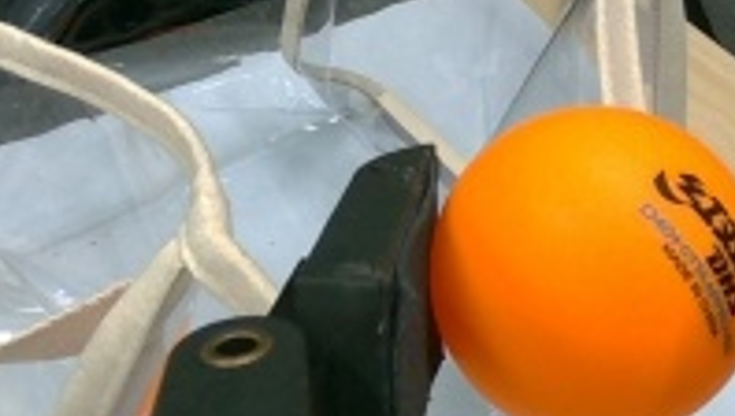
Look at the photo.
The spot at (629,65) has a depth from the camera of 16.9 cm.
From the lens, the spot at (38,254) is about 38.9 cm away.
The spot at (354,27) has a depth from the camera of 47.6 cm.
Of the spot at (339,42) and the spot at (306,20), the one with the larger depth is the spot at (339,42).
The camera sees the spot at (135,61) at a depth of 35.7 cm.
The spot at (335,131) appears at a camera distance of 42.7 cm.
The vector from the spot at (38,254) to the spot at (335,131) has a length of 14.4 cm.
